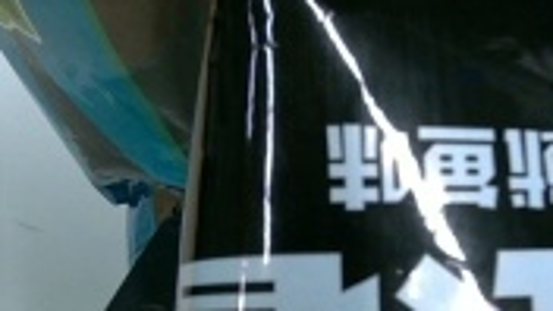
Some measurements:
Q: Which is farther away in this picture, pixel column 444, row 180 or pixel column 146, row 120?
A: Probably pixel column 146, row 120.
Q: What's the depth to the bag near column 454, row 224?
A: It's 0.059 metres away.
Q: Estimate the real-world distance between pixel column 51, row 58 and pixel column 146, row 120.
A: Around 0.015 metres, point to point.
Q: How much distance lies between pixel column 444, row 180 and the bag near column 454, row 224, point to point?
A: Somewhere around 0.004 metres.
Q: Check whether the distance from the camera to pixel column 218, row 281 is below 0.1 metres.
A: yes
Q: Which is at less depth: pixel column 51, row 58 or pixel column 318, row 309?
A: Going with pixel column 318, row 309.
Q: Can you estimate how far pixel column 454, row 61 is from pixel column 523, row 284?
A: The distance is about 0.021 metres.
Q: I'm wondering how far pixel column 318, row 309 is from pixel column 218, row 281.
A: Close to 0.009 metres.
